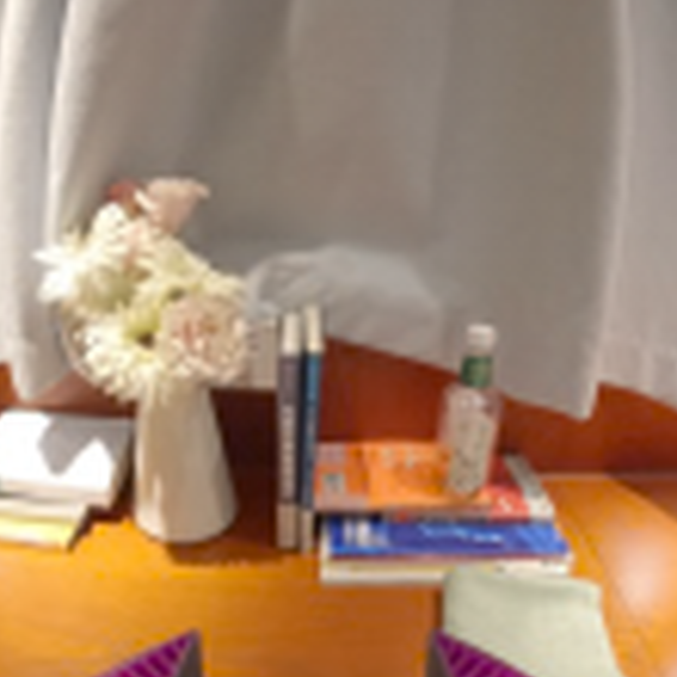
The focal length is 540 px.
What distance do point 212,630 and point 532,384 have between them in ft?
1.468

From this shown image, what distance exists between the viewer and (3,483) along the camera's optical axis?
582 mm

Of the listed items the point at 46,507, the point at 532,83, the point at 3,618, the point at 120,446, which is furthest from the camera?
the point at 120,446

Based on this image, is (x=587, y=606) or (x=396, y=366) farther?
(x=396, y=366)

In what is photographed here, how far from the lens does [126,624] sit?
0.452 m

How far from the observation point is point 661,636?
44.3 centimetres

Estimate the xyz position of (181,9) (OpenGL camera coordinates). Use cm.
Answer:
(-16.8, 38.8, -51.1)

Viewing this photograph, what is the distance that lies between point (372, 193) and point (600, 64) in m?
0.326

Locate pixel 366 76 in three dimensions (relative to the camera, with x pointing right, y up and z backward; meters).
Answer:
(0.036, 0.315, -0.587)

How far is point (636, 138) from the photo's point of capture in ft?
2.007

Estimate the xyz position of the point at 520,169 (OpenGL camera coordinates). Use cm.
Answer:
(21.0, 20.3, -58.2)

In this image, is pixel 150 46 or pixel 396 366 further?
pixel 396 366

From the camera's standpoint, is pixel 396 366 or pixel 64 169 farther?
pixel 396 366

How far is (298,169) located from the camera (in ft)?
2.079

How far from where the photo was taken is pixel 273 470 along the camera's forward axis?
29.13 inches

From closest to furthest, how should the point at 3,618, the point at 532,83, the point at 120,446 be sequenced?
1. the point at 3,618
2. the point at 532,83
3. the point at 120,446

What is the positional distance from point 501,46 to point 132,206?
1.513 feet

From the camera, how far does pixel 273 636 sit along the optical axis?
1.503ft

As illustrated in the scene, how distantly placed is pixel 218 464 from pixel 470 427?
29.1cm

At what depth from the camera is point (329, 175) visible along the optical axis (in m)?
0.640

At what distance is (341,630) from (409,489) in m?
0.201

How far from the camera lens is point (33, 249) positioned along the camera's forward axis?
502 millimetres

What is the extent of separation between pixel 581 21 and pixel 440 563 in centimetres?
64.0
